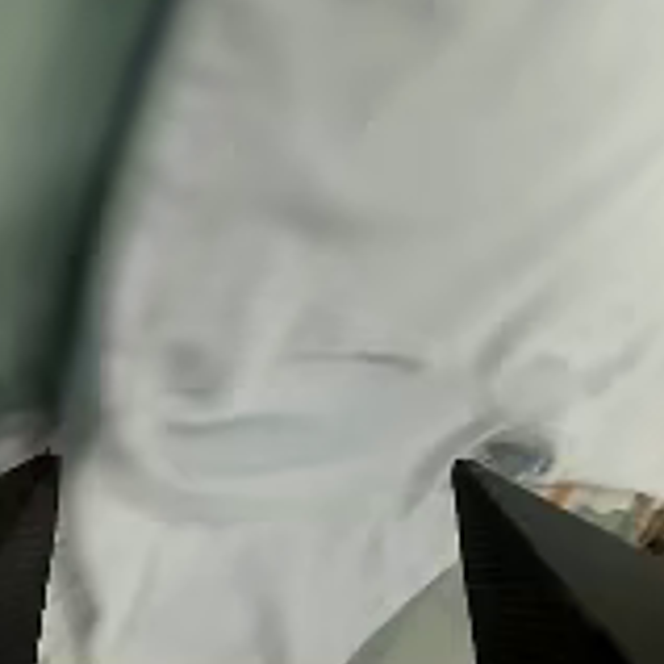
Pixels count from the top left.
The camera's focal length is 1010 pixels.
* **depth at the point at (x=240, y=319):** 207 mm
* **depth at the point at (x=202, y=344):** 202 mm
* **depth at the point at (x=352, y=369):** 256 mm
